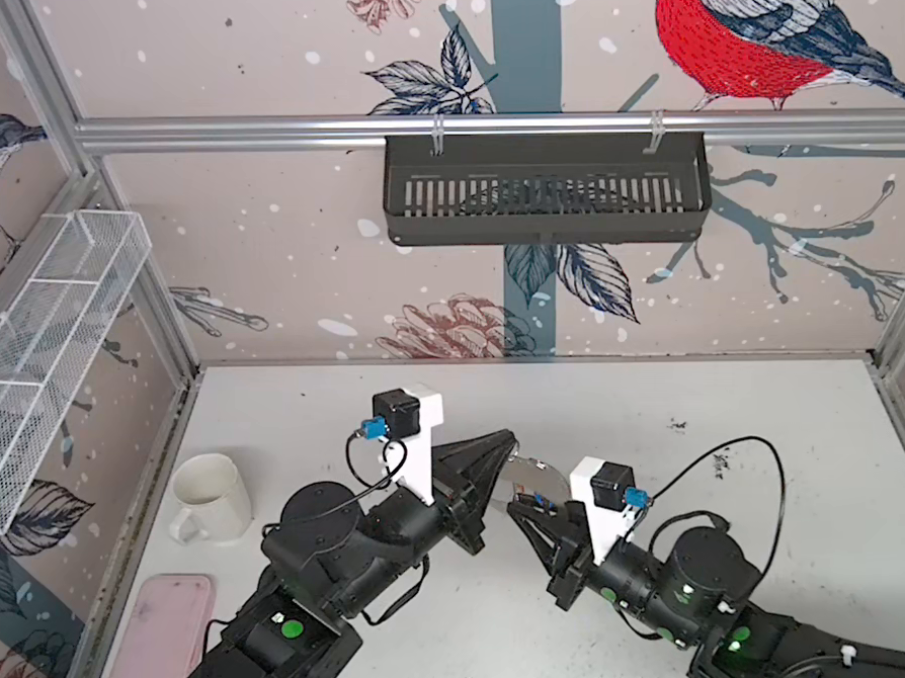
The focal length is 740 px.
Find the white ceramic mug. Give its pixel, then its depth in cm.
(209, 490), 101.2 cm
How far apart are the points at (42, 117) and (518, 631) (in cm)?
88.8
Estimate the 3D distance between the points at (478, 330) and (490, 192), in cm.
24.6
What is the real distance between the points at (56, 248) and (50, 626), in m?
0.47
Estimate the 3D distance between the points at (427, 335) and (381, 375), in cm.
10.7
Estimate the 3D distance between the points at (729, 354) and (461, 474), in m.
0.82
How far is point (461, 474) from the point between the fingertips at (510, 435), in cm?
7.6
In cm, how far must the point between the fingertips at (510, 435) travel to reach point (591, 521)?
10.5
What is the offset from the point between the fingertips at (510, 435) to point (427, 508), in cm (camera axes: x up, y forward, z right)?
-5.8, -6.1, -6.9
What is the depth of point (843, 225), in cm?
109.8
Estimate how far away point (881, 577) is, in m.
0.97
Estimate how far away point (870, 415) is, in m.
1.18
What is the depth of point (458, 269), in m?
1.17
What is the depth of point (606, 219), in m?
1.09
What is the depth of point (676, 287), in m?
1.19
